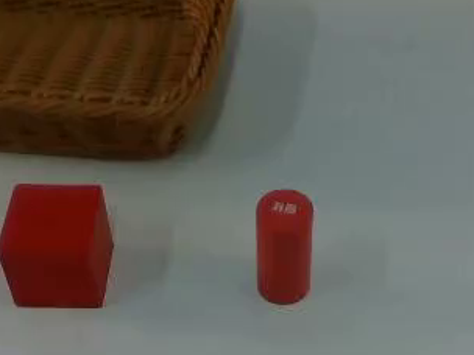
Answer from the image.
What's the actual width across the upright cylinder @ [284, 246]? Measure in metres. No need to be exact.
0.03
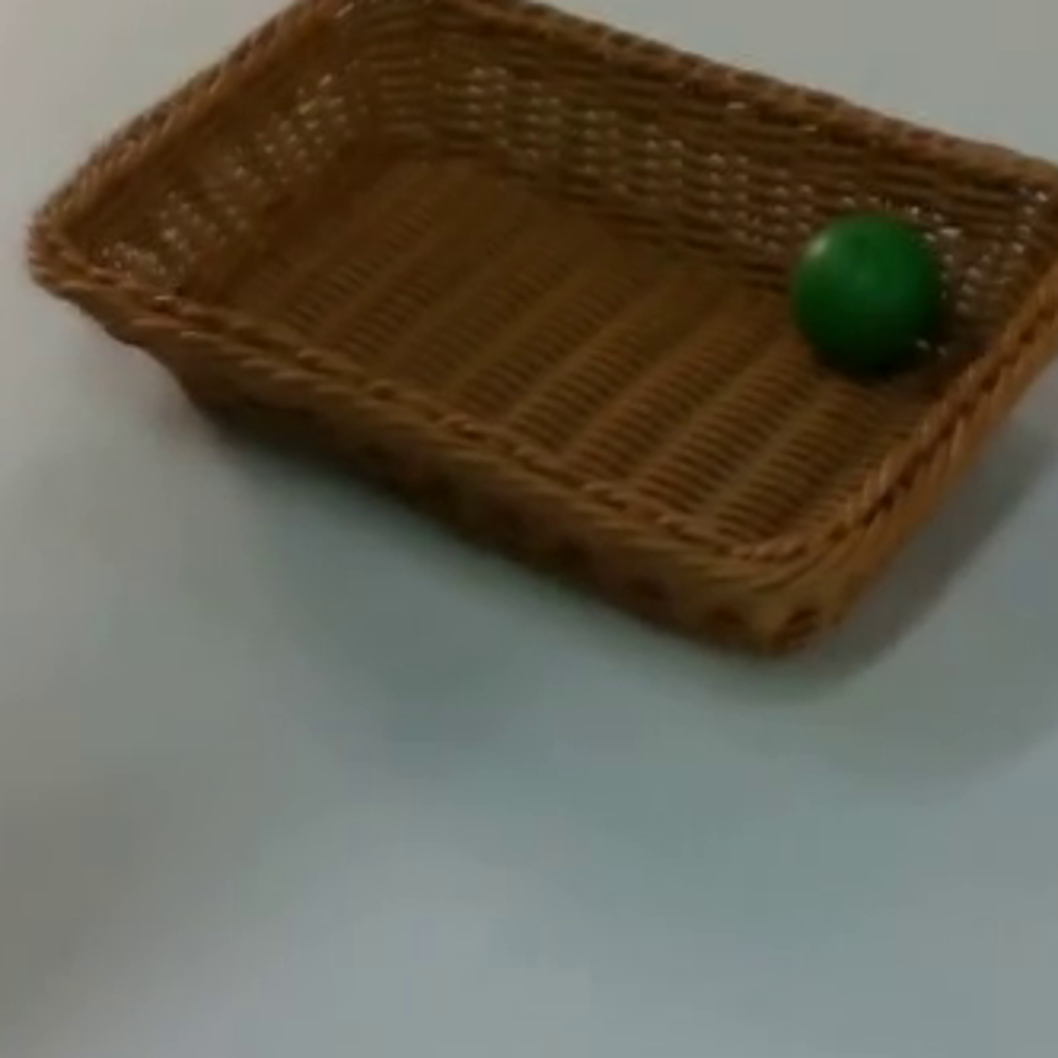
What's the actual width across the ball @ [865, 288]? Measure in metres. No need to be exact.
0.05
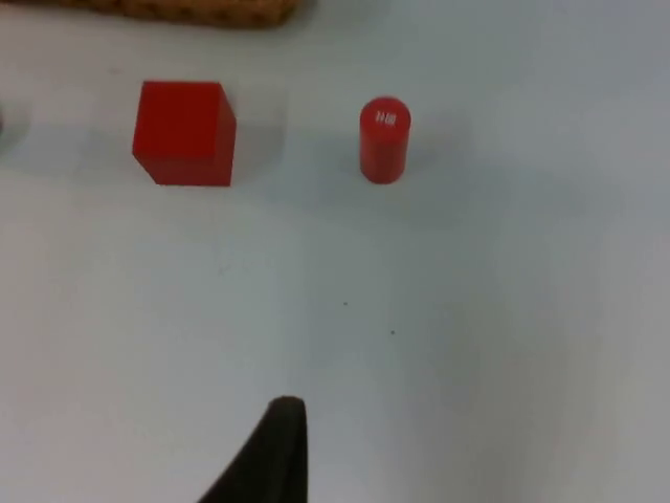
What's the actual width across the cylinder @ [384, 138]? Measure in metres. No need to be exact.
0.03
